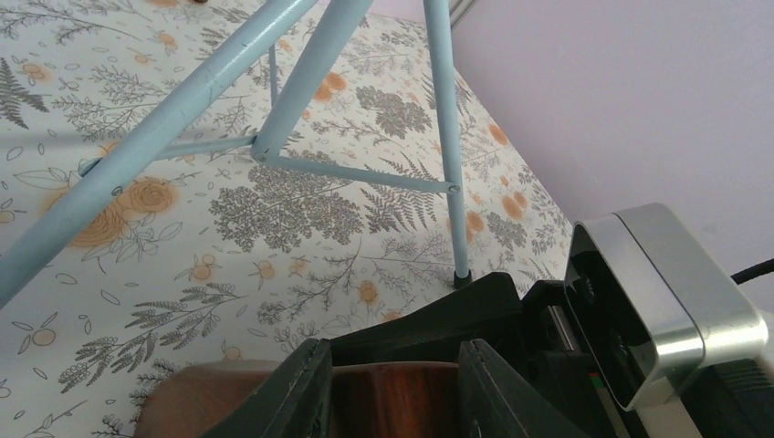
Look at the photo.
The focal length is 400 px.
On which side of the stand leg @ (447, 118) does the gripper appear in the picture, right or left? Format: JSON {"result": "left"}
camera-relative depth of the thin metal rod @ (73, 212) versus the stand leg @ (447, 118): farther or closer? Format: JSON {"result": "closer"}
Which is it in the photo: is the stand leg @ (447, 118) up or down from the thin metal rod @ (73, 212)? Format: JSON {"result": "up"}
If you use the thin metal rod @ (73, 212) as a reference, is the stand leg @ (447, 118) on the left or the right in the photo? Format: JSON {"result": "right"}
